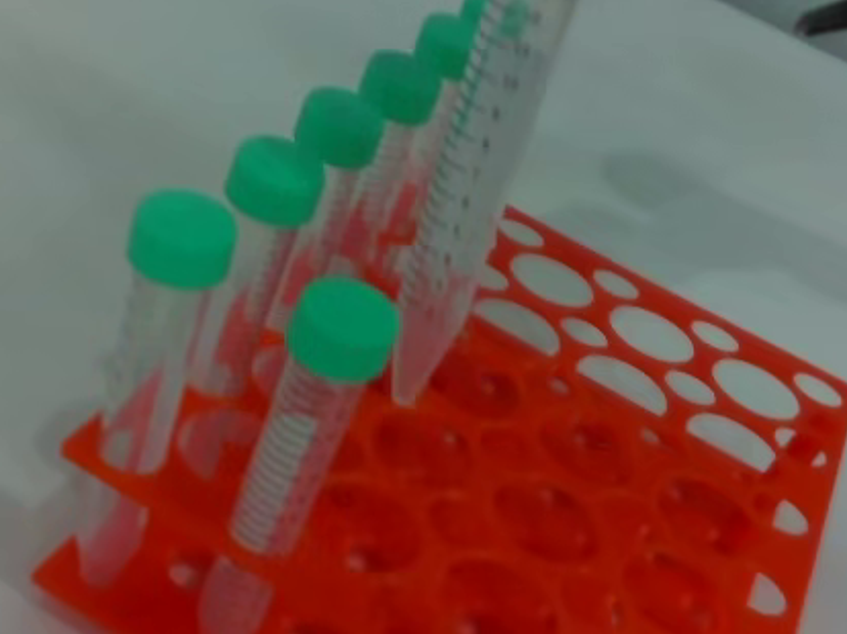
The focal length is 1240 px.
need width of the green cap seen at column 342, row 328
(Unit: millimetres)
~20 mm.
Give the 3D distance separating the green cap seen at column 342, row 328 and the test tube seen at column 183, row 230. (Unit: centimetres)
~3.6 cm.
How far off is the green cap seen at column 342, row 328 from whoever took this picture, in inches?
~9.2 in.
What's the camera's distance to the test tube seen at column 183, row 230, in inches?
~9.4 in.
